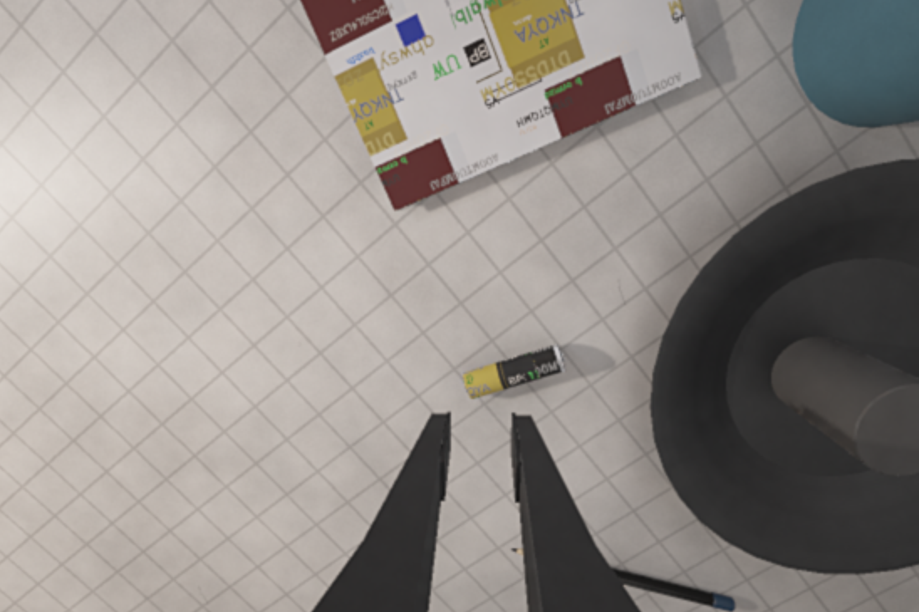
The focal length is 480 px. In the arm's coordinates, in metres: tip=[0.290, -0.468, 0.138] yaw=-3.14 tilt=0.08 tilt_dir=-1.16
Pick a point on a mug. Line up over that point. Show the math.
Mug: pixel (908, 17)
Spot straight below the gripper: (487, 351)
Offset right in the image ≈ 0.130 m
Offset up in the image ≈ 0.135 m
Image right, in the arm's axes = (cos(yaw), sin(yaw)) = (cos(-3.14), sin(-3.14)) = (-1.000, -0.002)
Image up, in the arm's axes = (-sin(yaw), cos(yaw)) = (0.002, -1.000)
Move = offset right · image right + offset up · image up = 0.130 · (-1.000, -0.002) + 0.135 · (0.002, -1.000) = (-0.130, -0.135) m
Target = tip + move = (0.290, -0.468) + (-0.130, -0.135) = (0.160, -0.603) m
Length of the move = √((-0.130)² + (-0.135)²) = 0.187 m
Lined up already (within 0.02 m)? 0.187 ≥ 0.02, so no
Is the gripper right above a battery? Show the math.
Battery: pixel (514, 371)
Spot straight below the gripper: (487, 351)
Offset right in the image ≈ 0.014 m
Offset up in the image ≈ -0.005 m
Image right, in the arm's axes = (cos(yaw), sin(yaw)) = (cos(-3.14), sin(-3.14)) = (-1.000, -0.002)
Image up, in the arm's axes = (-sin(yaw), cos(yaw)) = (0.002, -1.000)
Move = offset right · image right + offset up · image up = 0.014 · (-1.000, -0.002) + (-0.005) · (0.002, -1.000) = (-0.014, 0.005) m
Target = tip + move = (0.290, -0.468) + (-0.014, 0.005) = (0.276, -0.463) m
Length of the move = √((-0.014)² + 0.005²) = 0.015 m
Lined up (within 0.02 m)? 0.015 < 0.02, so yes
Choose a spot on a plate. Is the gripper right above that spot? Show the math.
Plate: pixel (881, 295)
Spot straight below the gripper: (487, 351)
Offset right in the image ≈ 0.185 m
Offset up in the image ≈ 0.035 m
Image right, in the arm's axes = (cos(yaw), sin(yaw)) = (cos(-3.14), sin(-3.14)) = (-1.000, -0.002)
Image up, in the arm's axes = (-sin(yaw), cos(yaw)) = (0.002, -1.000)
Move = offset right · image right + offset up · image up = 0.185 · (-1.000, -0.002) + 0.035 · (0.002, -1.000) = (-0.185, -0.035) m
Target = tip + move = (0.290, -0.468) + (-0.185, -0.035) = (0.105, -0.503) m
Length of the move = √((-0.185)² + (-0.035)²) = 0.188 m
Lined up (within 0.02 m)? 0.188 ≥ 0.02, so no
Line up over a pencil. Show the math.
Pencil: pixel (671, 589)
Spot straight below the gripper: (487, 351)
Offset right in the image ≈ 0.107 m
Offset up in the image ≈ -0.137 m
Image right, in the arm's axes = (cos(yaw), sin(yaw)) = (cos(-3.14), sin(-3.14)) = (-1.000, -0.002)
Image up, in the arm's axes = (-sin(yaw), cos(yaw)) = (0.002, -1.000)
Move = offset right · image right + offset up · image up = 0.107 · (-1.000, -0.002) + (-0.137) · (0.002, -1.000) = (-0.107, 0.137) m
Target = tip + move = (0.290, -0.468) + (-0.107, 0.137) = (0.183, -0.331) m
Length of the move = √((-0.107)² + 0.137²) = 0.174 m
Lined up already (within 0.02 m)? 0.174 ≥ 0.02, so no
